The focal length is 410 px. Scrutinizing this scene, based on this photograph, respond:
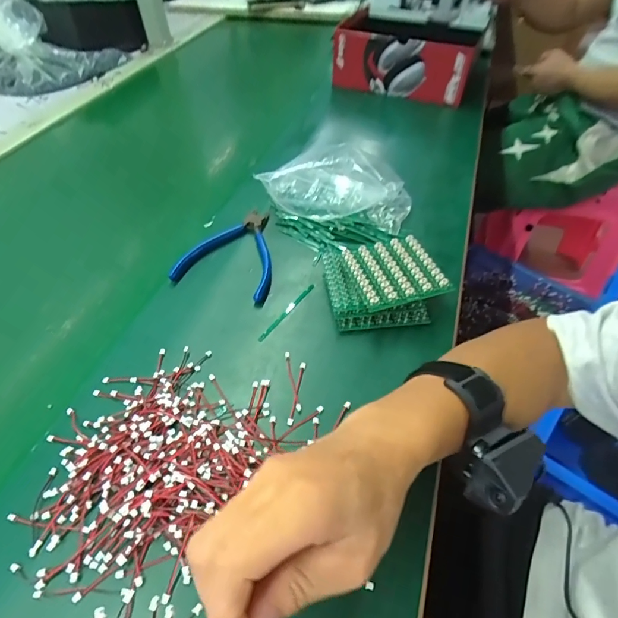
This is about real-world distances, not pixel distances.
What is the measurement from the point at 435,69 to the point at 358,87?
14.1cm

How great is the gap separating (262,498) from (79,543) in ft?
0.575

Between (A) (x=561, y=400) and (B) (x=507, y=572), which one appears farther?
(B) (x=507, y=572)

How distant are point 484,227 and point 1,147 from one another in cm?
113.0

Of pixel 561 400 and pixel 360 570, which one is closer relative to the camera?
pixel 360 570

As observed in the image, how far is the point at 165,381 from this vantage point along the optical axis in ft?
1.127

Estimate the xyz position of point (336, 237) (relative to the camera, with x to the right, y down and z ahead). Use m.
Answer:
(0.031, -0.082, 0.466)

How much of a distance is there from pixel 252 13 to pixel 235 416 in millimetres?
1280

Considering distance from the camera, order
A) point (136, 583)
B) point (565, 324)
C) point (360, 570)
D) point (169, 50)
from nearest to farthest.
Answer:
point (360, 570)
point (136, 583)
point (565, 324)
point (169, 50)

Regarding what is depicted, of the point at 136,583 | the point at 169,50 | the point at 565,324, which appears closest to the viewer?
the point at 136,583

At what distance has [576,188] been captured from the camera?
105.0cm

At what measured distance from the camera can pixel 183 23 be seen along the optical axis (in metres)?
1.139

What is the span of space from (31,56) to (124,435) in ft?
2.864

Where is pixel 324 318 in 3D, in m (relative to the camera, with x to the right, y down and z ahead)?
(0.015, 0.010, 0.396)

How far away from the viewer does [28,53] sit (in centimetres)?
80.1

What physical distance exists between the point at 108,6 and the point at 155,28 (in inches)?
4.32

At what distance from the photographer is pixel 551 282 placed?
100.3 centimetres

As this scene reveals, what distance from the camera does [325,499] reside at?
0.575 ft

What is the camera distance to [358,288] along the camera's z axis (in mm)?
379

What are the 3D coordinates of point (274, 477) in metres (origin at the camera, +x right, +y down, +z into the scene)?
(-0.016, 0.077, 0.185)

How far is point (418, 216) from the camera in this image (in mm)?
507

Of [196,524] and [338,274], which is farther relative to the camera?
[338,274]

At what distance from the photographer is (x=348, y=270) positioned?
1.296 ft
